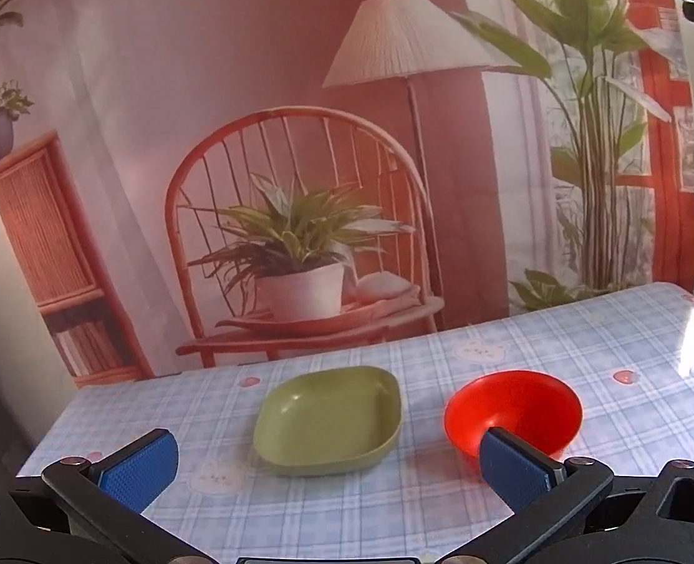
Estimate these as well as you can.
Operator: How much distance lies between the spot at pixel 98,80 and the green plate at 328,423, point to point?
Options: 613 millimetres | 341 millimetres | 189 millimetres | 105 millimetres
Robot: 613 millimetres
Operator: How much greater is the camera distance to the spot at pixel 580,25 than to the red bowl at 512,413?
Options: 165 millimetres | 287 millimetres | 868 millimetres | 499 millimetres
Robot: 165 millimetres
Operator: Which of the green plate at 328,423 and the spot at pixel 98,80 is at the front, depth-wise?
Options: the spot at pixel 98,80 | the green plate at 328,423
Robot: the green plate at 328,423
